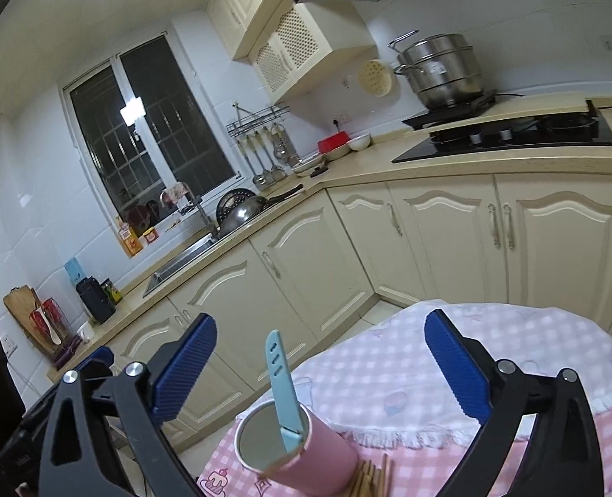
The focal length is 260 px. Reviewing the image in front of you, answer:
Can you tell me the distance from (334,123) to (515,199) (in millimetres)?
1499

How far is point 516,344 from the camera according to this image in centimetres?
21.8

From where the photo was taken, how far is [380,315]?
1.392 metres

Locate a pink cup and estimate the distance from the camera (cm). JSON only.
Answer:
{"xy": [306, 458], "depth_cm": 15.6}

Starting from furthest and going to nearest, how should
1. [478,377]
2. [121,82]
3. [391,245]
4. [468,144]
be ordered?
[121,82]
[391,245]
[468,144]
[478,377]

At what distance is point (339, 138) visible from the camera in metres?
1.613

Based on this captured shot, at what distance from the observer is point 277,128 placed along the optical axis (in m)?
1.648

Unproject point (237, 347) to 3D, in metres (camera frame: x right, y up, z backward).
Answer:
(-0.323, -0.463, -1.134)

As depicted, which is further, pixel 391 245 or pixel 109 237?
pixel 109 237

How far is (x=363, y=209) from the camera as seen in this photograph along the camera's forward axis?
3.548ft

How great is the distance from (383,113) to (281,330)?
1318mm

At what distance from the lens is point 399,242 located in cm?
101.8

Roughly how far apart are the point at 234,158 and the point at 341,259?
0.971 metres

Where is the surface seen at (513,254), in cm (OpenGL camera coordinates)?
(58.7, -2.4, -57.3)

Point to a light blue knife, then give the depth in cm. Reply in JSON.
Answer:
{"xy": [283, 396], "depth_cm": 20.5}

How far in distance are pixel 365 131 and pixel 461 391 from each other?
5.618 ft

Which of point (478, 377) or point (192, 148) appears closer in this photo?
point (478, 377)

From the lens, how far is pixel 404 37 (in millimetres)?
660

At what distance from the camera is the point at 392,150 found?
1.085m

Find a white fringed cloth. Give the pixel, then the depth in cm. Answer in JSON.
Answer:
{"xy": [531, 338], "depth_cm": 20.8}
